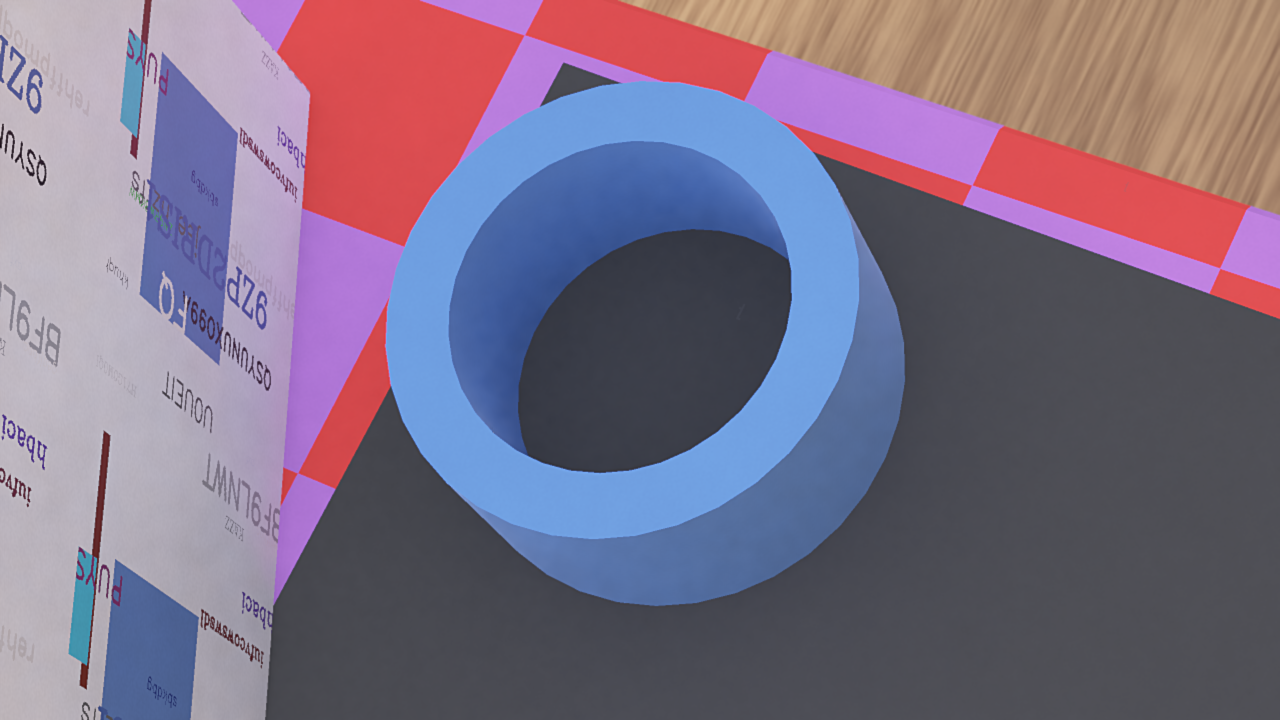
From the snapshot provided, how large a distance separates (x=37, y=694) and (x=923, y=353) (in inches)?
8.31

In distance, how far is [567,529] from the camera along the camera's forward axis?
624 mm

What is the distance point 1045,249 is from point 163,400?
0.196m

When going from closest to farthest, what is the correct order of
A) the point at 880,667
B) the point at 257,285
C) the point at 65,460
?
the point at 65,460
the point at 880,667
the point at 257,285

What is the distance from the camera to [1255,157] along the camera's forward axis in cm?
153.5

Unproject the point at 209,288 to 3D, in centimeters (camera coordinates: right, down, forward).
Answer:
(-9.5, -1.6, 66.9)

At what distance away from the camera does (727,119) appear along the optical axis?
2.127 ft

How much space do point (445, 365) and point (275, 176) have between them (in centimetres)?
9.1

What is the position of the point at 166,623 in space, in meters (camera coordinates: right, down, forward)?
(-0.099, 0.055, 0.633)

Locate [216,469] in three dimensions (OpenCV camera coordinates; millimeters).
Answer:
(-93, 24, 665)

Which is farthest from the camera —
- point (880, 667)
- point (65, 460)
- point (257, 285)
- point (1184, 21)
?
point (1184, 21)

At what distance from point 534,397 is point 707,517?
0.085 meters

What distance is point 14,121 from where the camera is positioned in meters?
0.585

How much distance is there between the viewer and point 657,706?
0.656 meters

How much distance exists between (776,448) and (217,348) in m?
0.134

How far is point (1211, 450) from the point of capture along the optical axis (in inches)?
25.27

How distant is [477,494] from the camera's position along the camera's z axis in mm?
632

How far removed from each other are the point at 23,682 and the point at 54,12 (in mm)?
135

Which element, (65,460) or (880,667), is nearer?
(65,460)

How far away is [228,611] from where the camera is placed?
0.665 m

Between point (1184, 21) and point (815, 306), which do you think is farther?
point (1184, 21)

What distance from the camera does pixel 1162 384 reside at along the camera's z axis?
65.0 centimetres
